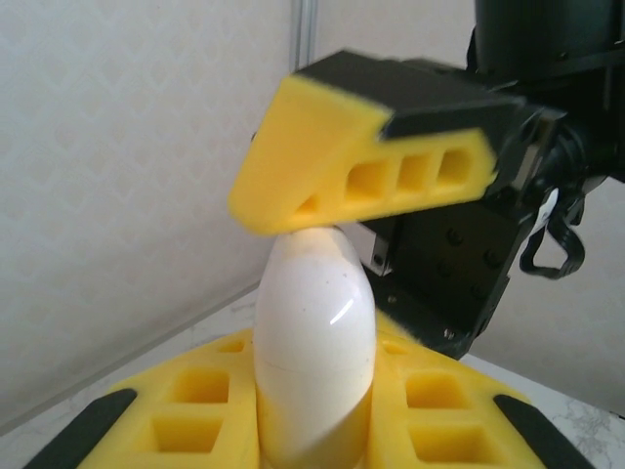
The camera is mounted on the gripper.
I need the depth offset of point (52,401) relative to point (303,203), please. Answer in centimeters. Leave out the unit.
41.6
I need the depth offset of point (40,415) relative to point (284,172), please. Answer in centimeters. Leave out the unit.
39.2
distance point (461,119) and point (52,401)
Answer in centimeters. Leave out the unit.
61.3
Point (157,32) or point (453,106): which one is nearer the camera?
point (453,106)
